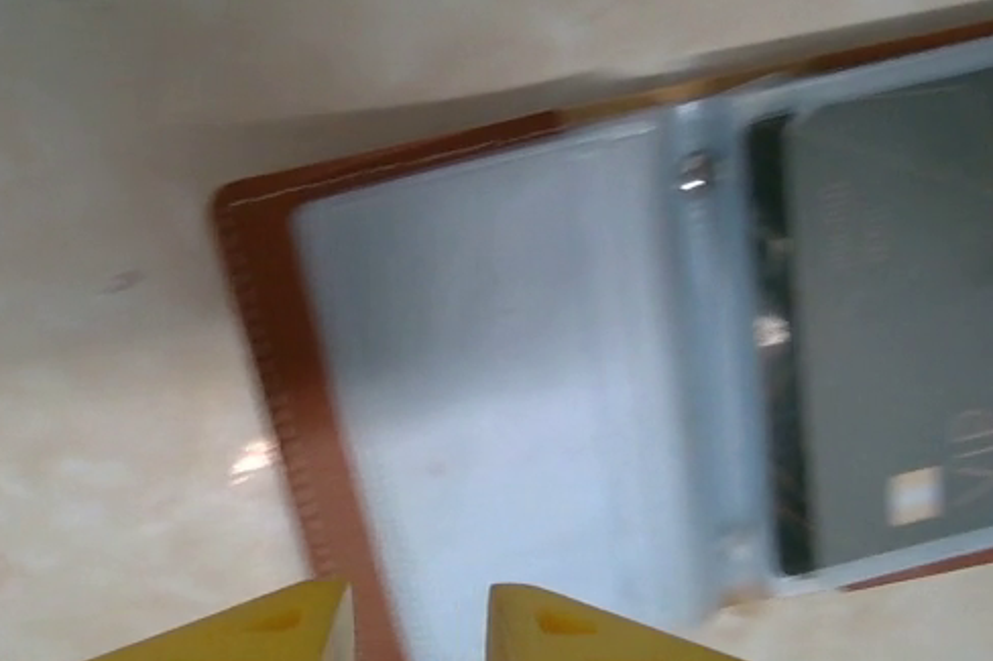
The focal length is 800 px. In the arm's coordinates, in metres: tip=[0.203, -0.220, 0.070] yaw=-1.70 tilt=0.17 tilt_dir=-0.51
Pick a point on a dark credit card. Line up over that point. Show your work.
Dark credit card: pixel (916, 302)
Going straight down, the gripper lands at: (401, 429)
Error right in the image ≈ 0.087 m
Error up in the image ≈ 0.025 m
Image right, in the arm's axes = (cos(yaw), sin(yaw)) = (cos(-1.70), sin(-1.70)) = (-0.129, -0.992)
Image up, in the arm's axes = (-sin(yaw), cos(yaw)) = (0.992, -0.129)
Move = error right × image right + error up × image up = 0.087 × (-0.129, -0.992) + 0.025 × (0.992, -0.129) = (0.014, -0.090) m
Target = tip + move = (0.203, -0.220) + (0.014, -0.090) = (0.217, -0.310) m
Distance to move = √(0.014² + (-0.090)²) = 0.091 m
Lined up to begin with (within 0.02 m)? 0.091 ≥ 0.02, so no
